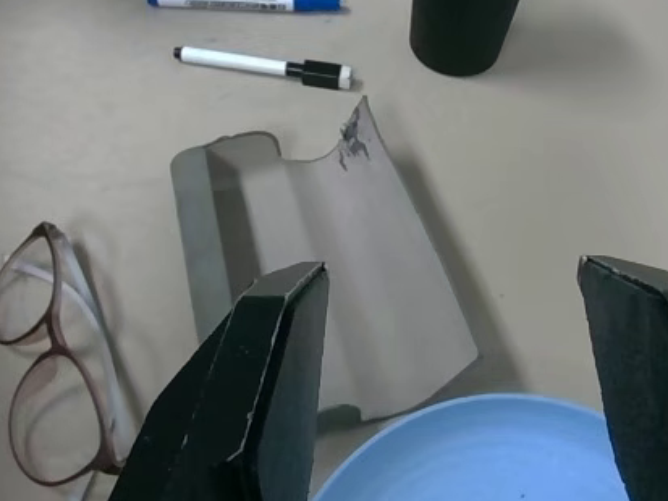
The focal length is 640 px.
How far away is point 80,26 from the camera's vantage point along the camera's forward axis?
1.322 feet

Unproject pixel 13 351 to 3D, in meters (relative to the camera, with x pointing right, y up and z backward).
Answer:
(-0.137, -0.043, -0.287)

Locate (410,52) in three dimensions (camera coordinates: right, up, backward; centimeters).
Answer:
(4.8, 12.5, -39.5)

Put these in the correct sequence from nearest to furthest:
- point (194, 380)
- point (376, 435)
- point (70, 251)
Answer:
point (194, 380), point (376, 435), point (70, 251)

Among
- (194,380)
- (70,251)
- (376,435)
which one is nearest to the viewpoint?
(194,380)

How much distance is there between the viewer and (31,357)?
0.28 meters

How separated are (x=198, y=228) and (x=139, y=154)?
7.4 cm

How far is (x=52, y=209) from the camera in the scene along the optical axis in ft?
1.07

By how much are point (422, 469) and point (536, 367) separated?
72mm

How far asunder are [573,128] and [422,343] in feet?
0.57

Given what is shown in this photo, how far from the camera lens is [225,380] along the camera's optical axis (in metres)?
0.07

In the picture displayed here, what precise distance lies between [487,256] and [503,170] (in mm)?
58

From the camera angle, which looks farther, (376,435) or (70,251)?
(70,251)

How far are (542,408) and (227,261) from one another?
0.497 ft

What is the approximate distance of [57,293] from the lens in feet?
0.98

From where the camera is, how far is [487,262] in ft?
1.03

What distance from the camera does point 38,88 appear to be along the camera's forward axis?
37.4 centimetres

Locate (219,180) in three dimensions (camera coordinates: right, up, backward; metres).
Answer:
(-0.056, 0.035, -0.321)

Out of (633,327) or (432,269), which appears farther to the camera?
(432,269)

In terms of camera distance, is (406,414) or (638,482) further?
(406,414)

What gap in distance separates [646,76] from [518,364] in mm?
231

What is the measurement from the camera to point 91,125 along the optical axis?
358 millimetres

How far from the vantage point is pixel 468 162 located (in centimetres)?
34.8
